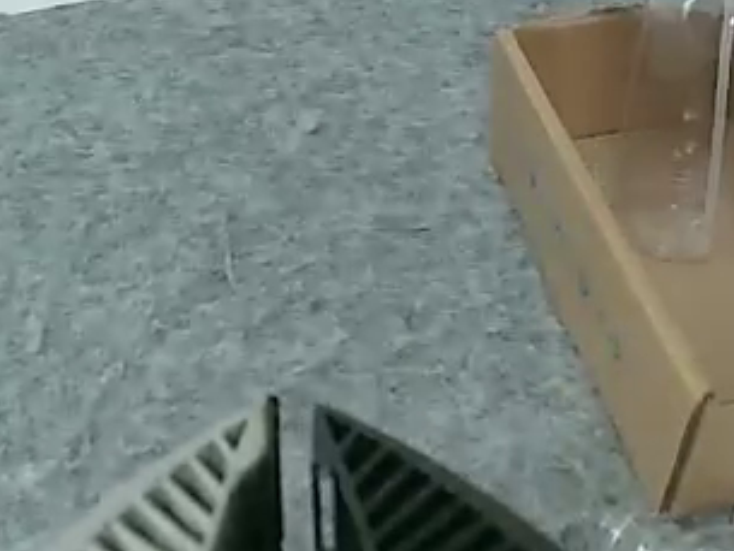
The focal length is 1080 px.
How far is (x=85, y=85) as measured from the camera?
41.4 centimetres

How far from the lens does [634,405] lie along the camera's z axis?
28.1 cm

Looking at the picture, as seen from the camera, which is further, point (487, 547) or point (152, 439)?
point (152, 439)

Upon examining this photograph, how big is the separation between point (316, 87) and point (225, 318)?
122mm

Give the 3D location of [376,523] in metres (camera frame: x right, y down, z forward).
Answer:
(0.001, 0.026, 0.113)

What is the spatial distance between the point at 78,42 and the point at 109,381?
7.01 inches

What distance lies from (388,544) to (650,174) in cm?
26.7

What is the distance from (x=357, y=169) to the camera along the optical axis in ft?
1.248

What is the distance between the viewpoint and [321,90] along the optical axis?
0.413 metres

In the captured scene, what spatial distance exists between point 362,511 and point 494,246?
0.245 metres

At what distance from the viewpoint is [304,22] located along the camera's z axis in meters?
0.444

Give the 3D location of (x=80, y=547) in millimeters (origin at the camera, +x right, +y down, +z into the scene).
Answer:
(-26, 25, 100)

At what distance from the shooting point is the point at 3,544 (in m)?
0.274

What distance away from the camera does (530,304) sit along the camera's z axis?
1.096ft

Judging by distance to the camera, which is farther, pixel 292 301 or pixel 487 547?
pixel 292 301

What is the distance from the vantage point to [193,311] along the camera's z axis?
0.331m

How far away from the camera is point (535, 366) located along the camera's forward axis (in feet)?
1.033

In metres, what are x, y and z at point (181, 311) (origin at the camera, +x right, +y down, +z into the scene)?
(-0.056, 0.011, 0.331)

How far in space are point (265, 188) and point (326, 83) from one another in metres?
0.065

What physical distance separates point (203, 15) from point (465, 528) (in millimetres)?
372

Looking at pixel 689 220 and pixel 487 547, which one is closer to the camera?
pixel 487 547
